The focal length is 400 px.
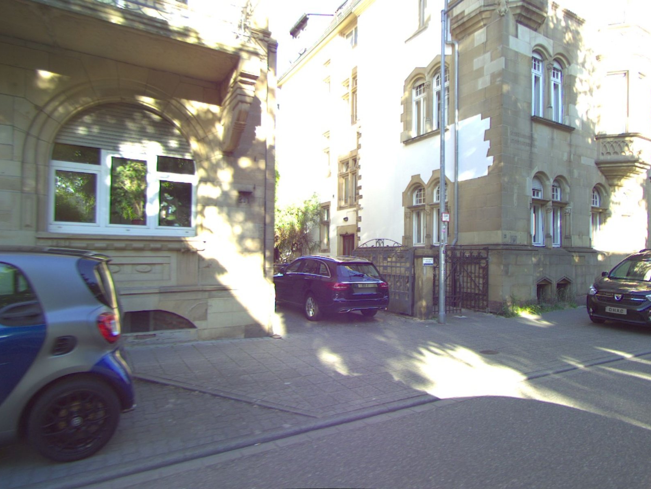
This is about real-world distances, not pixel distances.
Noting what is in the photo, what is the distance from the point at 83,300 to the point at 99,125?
13.6 feet

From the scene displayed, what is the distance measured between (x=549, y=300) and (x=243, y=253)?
30.8ft

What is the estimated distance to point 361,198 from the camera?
16.4 metres

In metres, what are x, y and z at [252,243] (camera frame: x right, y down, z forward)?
(-1.32, -0.03, 7.21)

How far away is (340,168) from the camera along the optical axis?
62.8 ft

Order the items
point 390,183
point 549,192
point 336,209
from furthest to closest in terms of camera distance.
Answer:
point 336,209
point 390,183
point 549,192

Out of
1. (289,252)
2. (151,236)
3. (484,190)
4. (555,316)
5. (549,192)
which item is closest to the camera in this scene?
(151,236)

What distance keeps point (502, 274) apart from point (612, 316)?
2.61m

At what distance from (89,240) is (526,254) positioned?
1055 cm

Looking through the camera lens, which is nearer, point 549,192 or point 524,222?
point 524,222

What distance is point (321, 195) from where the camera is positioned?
20474 millimetres

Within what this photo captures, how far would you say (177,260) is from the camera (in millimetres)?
6584

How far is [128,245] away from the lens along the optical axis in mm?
6199

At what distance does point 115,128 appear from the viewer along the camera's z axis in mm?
6379

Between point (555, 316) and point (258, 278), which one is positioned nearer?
point (258, 278)

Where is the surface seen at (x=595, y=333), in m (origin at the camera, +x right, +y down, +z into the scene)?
(5.53, 1.75, 8.14)

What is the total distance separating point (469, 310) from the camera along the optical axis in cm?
1080

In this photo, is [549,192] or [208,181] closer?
[208,181]

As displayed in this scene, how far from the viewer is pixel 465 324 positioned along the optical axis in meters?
8.76

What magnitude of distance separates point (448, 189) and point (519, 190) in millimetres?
2030

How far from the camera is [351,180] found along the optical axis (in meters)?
18.4

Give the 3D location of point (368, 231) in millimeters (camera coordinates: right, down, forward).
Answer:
(1713, -492, 16034)

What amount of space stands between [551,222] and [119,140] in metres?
12.3
